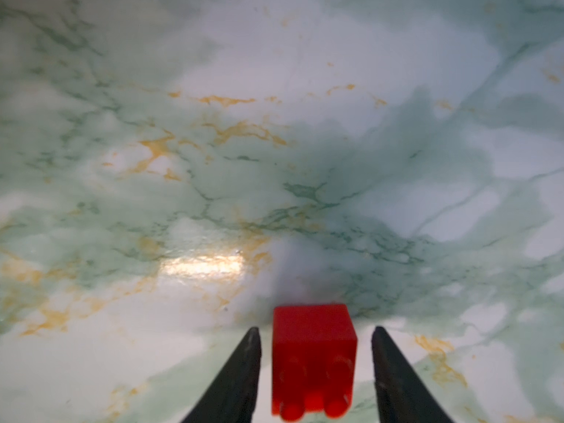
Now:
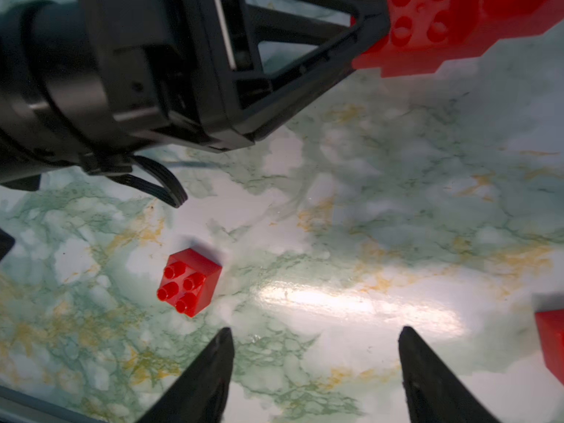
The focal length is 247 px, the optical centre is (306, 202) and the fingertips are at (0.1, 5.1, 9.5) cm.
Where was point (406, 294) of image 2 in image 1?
[95, 325]
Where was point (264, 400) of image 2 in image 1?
out of view
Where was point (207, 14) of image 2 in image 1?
out of view
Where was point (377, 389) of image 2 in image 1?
out of view
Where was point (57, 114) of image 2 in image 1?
out of view
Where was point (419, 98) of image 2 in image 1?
out of view
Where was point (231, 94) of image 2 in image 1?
out of view
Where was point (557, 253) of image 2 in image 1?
[276, 243]
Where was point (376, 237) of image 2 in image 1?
[19, 252]
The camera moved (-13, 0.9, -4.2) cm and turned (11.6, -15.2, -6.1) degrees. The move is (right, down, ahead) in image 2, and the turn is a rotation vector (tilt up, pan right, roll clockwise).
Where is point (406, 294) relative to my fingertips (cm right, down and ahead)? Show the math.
Same point in image 1: (95, 325)
Lens distortion: small
Corrected for the turn = (95, 325) rotated by (-11.6, 15.2, 6.1) degrees = (161, 346)
Parallax in x = 161 - 406 = -245 px
Pixels from centre = 161 - 306 = -145 px
Depth = (focal length × move right - pixels from centre × move ahead) / parallax = (247 × (-13) - (-145) × (-4.2)) / (-245) = (-3211 - 609) / (-245) = -3820 / (-245) = 15.6 cm
Right of the camera ≈ 6.3 cm
Down from the camera ≈ 5.4 cm
Offset = (right, down, depth) - fingertips = (6.3, 5.4, 15.6) - (0.1, 5.1, 9.5) = (6.2, 0.3, 6.1) cm
Between the fingers? no
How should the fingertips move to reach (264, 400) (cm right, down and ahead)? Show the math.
Same point in image 1: out of view, so can't triangulate
Depth ≈ 18.2 cm
Right of the camera ≈ -3.1 cm
Down from the camera ≈ 13.7 cm
Offset = (right, down, depth) - fingertips = (-3.1, 13.7, 18.2) - (0.1, 5.1, 9.5) = (-3.2, 8.6, 8.7) cm
Between the fingers? no
